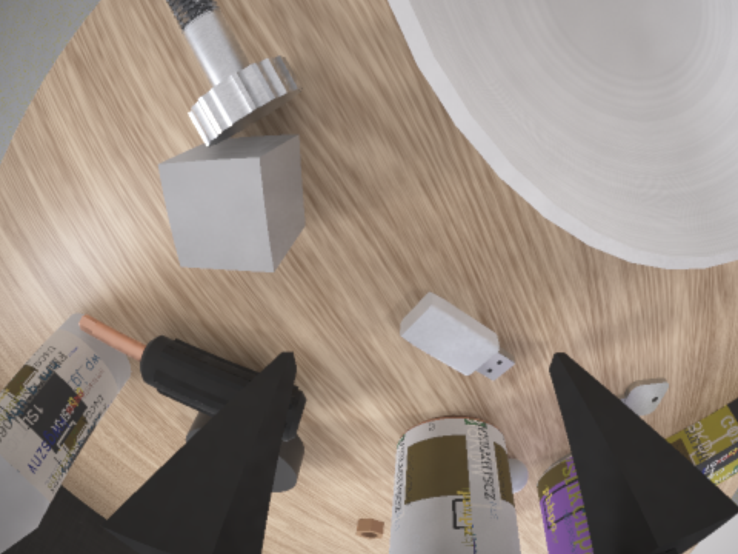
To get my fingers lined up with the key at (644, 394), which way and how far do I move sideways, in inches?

To be in line with the key at (644, 394), the fingertips should slide 4.3 in right.

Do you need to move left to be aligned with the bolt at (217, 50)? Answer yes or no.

Yes.

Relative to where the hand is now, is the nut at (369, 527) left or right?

The nut at (369, 527) is positioned to the gripper's left.

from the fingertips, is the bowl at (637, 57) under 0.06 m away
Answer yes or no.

No.

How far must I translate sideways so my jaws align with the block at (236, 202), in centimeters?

The horizontal offset in the image from the tool tip to the block at (236, 202) is 4.8 cm left.

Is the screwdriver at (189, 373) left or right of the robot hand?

The side of the gripper that the screwdriver at (189, 373) is on is the left.

